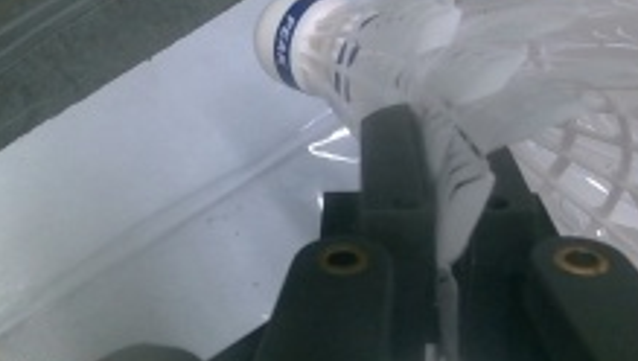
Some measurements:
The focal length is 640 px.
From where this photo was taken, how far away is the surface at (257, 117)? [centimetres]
About 27 centimetres.
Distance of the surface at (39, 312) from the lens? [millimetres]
I'd estimate 255 millimetres.
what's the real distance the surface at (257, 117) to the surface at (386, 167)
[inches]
It comes to 7 inches.
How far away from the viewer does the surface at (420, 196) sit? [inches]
Around 3 inches.
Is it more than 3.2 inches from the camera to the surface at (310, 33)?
yes
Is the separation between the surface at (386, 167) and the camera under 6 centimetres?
no
